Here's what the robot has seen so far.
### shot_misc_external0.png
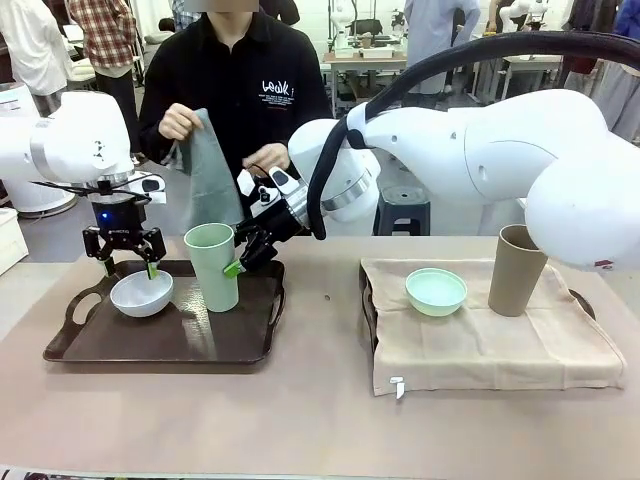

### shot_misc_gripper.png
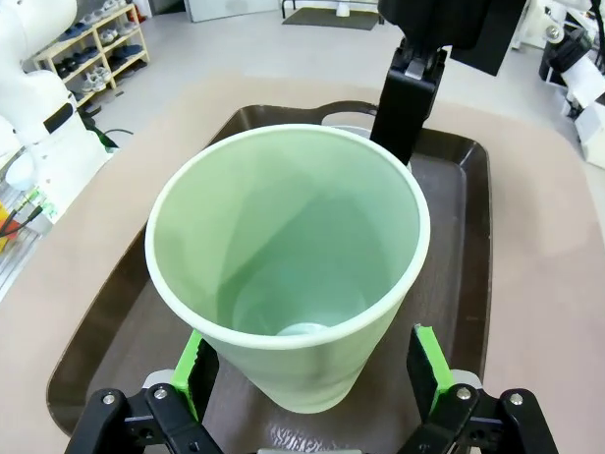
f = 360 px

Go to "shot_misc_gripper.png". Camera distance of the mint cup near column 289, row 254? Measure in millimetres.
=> 159
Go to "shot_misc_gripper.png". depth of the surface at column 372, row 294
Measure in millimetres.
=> 148
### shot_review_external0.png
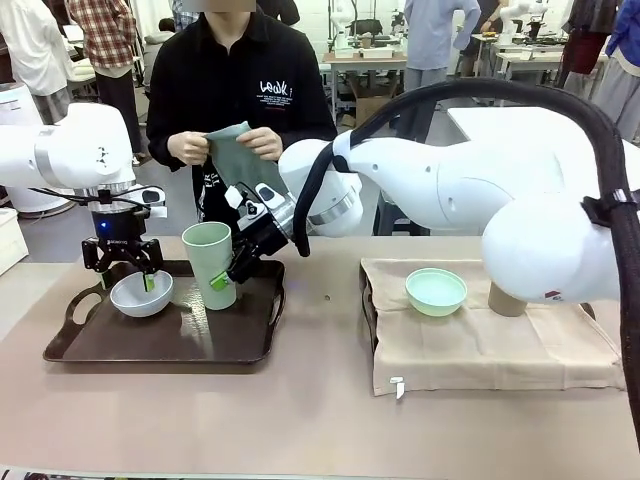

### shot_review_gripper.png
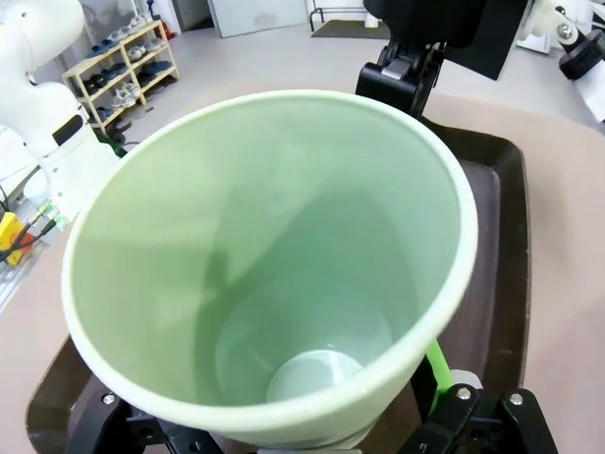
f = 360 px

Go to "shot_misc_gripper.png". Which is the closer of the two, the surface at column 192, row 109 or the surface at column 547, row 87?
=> surface at column 192, row 109
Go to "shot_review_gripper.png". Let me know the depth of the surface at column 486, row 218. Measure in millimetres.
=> 261
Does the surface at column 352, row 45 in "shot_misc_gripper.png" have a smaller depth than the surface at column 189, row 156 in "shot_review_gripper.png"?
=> No.
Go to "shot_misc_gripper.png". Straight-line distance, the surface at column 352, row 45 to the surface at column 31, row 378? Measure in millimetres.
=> 2988
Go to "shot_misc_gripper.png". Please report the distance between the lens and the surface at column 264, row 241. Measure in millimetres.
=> 151
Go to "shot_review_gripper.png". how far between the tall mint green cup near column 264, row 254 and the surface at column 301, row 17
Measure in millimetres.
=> 4012
